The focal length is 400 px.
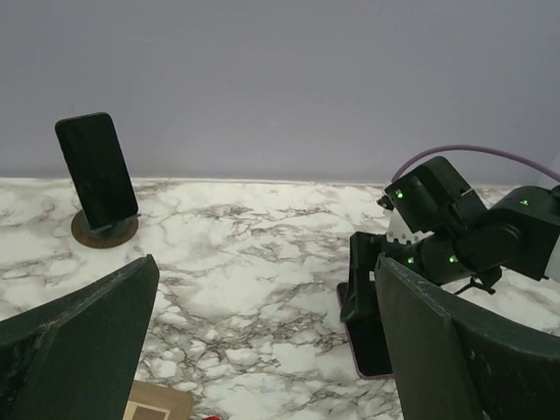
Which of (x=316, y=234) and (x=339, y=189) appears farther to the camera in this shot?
(x=339, y=189)

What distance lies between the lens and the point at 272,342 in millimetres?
516

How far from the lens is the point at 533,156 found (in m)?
0.88

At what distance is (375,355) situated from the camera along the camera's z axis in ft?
1.71

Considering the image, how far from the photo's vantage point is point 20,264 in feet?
1.73

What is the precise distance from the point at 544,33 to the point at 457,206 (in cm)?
49.1

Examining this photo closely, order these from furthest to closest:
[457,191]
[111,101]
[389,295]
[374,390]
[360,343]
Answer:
[111,101] > [360,343] > [374,390] > [457,191] > [389,295]

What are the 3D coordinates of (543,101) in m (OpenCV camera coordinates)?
(0.513, -0.212, 0.772)

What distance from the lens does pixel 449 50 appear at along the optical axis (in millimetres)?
657

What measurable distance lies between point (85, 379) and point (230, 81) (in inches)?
22.81

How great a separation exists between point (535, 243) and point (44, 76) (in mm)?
636

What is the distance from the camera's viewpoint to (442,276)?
420 mm

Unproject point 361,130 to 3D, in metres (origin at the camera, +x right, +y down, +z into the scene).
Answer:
(0.150, -0.145, 0.736)

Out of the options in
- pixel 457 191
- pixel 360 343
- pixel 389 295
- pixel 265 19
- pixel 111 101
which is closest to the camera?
pixel 389 295

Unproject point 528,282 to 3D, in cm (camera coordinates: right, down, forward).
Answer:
(43.7, 12.8, 69.0)

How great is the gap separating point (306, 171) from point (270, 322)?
33.8 centimetres

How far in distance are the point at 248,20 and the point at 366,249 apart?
1.173 ft

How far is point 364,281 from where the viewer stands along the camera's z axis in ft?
1.60

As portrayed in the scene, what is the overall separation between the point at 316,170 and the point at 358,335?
34.9cm

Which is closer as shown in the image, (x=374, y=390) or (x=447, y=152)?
(x=374, y=390)

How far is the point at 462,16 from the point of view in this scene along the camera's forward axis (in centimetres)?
62.2

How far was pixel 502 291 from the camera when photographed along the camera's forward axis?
2.180 feet

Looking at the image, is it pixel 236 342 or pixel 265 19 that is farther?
pixel 265 19
